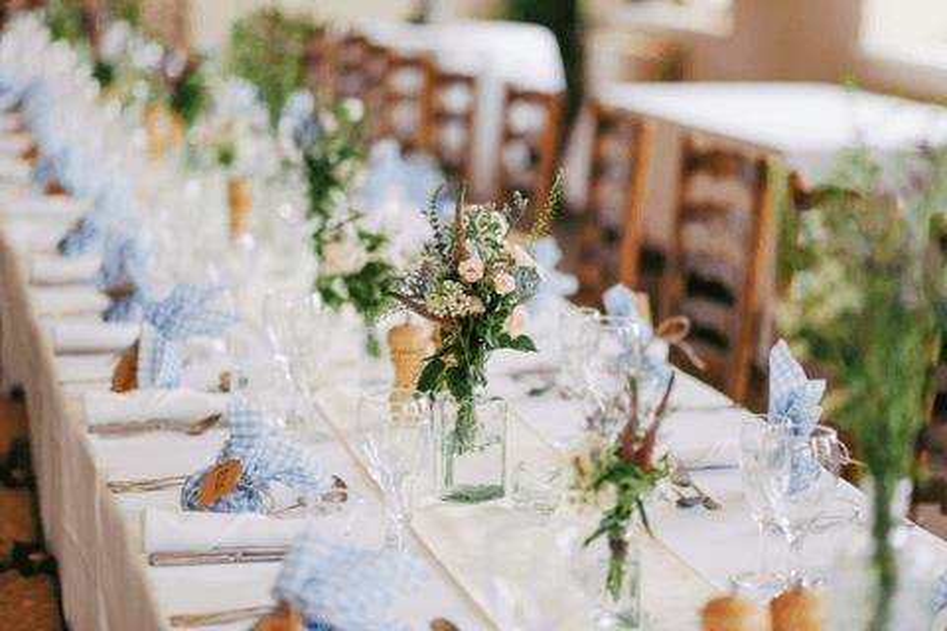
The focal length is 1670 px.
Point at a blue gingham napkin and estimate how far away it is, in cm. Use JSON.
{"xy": [257, 466], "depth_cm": 180.2}
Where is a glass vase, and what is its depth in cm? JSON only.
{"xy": [470, 448], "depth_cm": 187.4}
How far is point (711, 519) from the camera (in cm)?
185.4
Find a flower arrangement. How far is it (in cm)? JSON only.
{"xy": [474, 290], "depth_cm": 185.4}
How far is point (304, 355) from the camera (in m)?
2.088
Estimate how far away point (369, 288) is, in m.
2.299
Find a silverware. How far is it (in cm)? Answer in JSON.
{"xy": [216, 557], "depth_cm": 170.9}
